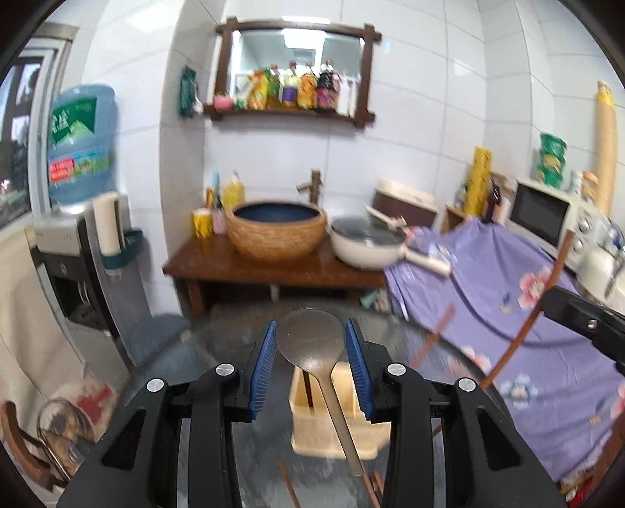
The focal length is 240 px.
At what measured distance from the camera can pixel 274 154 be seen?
1023 mm

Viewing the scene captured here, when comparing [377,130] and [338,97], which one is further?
[377,130]

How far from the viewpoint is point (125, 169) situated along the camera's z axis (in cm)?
61.8

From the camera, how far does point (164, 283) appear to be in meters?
0.834

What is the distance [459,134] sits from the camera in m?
0.988

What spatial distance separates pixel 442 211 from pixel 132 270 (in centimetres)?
154.0

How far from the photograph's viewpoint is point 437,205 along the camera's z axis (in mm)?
1172

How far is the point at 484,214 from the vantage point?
2.915ft

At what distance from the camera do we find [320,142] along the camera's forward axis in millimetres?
1011

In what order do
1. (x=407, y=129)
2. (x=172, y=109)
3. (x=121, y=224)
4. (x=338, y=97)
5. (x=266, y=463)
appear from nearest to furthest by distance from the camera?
(x=266, y=463) → (x=121, y=224) → (x=172, y=109) → (x=338, y=97) → (x=407, y=129)

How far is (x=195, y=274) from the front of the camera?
75.1 centimetres

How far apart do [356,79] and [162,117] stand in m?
0.850

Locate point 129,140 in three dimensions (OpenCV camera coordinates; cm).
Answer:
(-64.0, -42.6, 57.4)

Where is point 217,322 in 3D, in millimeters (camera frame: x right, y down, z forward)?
(-227, 143, 533)

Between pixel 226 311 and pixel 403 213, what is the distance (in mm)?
763

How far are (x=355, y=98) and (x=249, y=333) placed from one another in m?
1.047

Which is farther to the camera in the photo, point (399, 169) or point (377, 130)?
point (399, 169)
